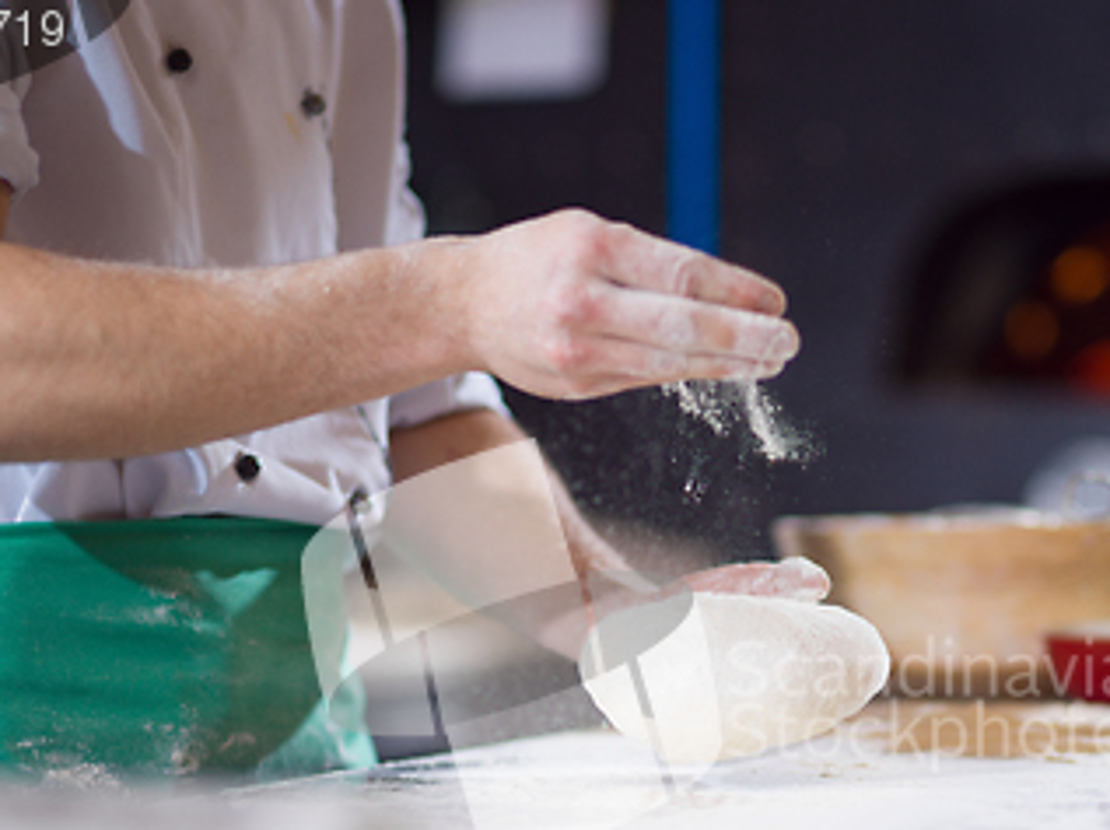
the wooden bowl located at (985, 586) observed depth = 1353 millimetres.
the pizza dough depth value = 987 millimetres.
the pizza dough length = 156 millimetres.
